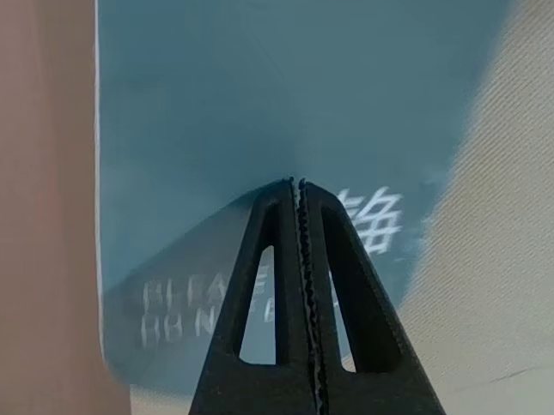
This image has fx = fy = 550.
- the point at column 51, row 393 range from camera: 33.7 centimetres
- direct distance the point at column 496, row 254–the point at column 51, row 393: 28.6 centimetres
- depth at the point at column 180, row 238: 14.3 centimetres
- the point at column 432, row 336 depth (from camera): 19.2 centimetres
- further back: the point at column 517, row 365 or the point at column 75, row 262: The point at column 75, row 262
